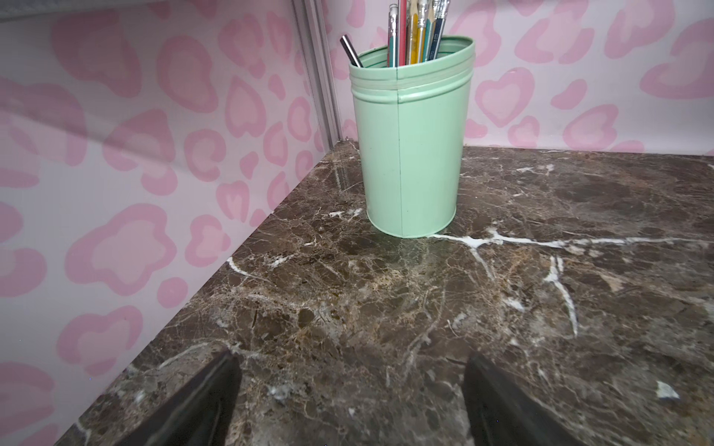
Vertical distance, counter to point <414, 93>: 13.9 cm
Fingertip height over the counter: 9.7 cm
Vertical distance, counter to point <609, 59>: 9.0 cm
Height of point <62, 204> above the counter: 11.5 cm
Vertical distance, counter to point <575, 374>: 0.0 cm
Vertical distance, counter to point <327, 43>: 14.6 cm
